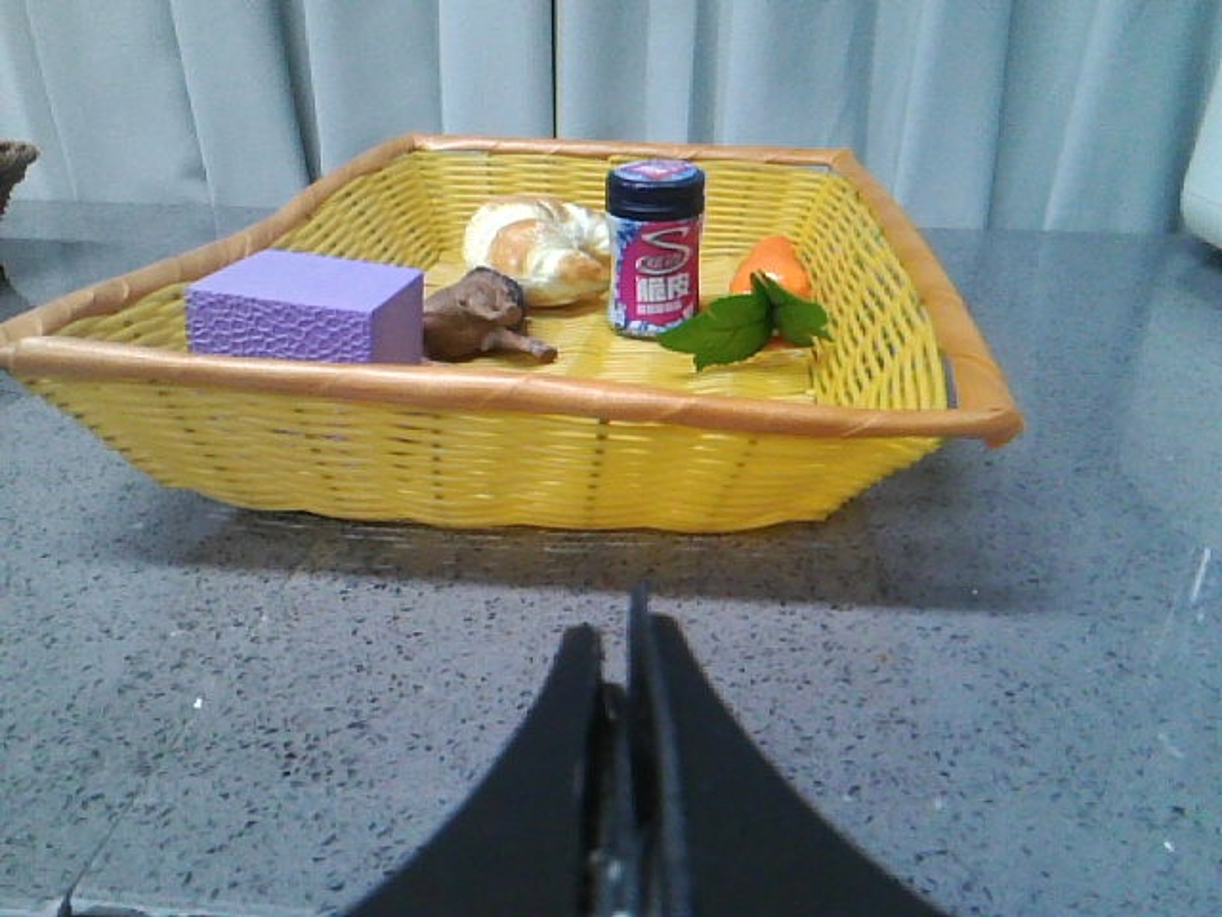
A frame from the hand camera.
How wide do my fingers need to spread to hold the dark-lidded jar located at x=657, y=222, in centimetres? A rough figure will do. 4
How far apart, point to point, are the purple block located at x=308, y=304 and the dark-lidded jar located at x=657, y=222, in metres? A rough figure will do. 0.19
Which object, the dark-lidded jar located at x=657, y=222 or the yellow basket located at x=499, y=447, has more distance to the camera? dark-lidded jar
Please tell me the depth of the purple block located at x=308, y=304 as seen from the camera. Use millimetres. 297
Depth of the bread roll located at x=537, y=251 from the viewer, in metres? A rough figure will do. 0.48
